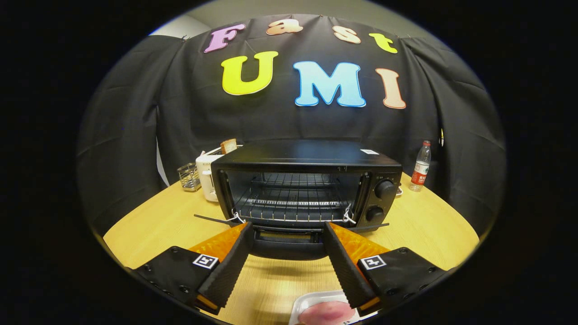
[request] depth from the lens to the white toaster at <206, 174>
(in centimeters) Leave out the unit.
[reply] 35.0
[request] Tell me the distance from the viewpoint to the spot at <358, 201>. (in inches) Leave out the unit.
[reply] 9.0
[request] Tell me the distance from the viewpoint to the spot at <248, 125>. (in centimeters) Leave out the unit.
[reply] 64.5
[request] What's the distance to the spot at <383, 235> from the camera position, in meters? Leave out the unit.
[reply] 0.239
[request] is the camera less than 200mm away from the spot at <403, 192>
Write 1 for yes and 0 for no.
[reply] 0
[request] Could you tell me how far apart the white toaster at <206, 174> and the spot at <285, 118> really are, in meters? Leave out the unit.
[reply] 0.443
